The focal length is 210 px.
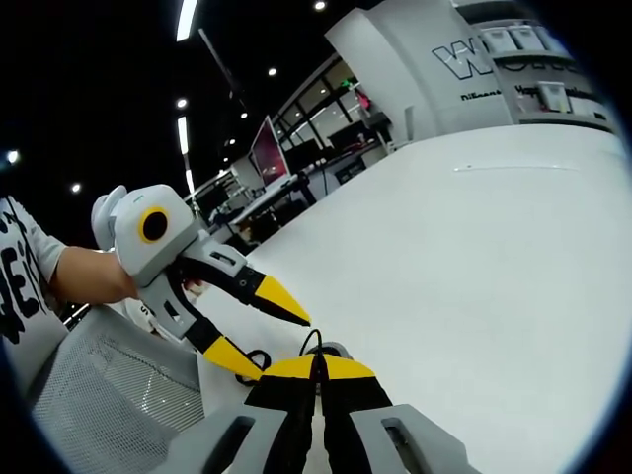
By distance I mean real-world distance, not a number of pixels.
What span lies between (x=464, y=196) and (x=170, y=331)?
1.280 ft

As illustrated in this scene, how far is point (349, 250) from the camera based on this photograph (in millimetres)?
304

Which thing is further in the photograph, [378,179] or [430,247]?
[378,179]

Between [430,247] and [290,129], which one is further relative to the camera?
[290,129]

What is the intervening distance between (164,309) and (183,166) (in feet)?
14.526

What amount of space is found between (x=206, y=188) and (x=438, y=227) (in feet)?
16.697

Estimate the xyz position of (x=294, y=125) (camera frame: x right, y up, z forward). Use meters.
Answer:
(-0.485, 2.581, 3.730)

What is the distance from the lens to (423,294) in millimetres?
165

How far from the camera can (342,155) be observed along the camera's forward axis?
2.026 metres

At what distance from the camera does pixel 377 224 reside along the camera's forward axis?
1.069 ft

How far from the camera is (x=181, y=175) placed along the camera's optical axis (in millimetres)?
3493

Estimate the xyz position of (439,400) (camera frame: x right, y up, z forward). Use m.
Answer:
(0.073, -0.090, 0.085)

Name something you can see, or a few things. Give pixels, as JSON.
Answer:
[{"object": "rubber ring", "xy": [312, 341]}]

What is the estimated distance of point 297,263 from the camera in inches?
14.11

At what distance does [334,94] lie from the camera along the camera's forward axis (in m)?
2.730

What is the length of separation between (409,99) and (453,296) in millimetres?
2252

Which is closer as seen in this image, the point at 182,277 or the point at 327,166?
the point at 182,277

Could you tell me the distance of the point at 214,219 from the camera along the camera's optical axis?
325.2cm
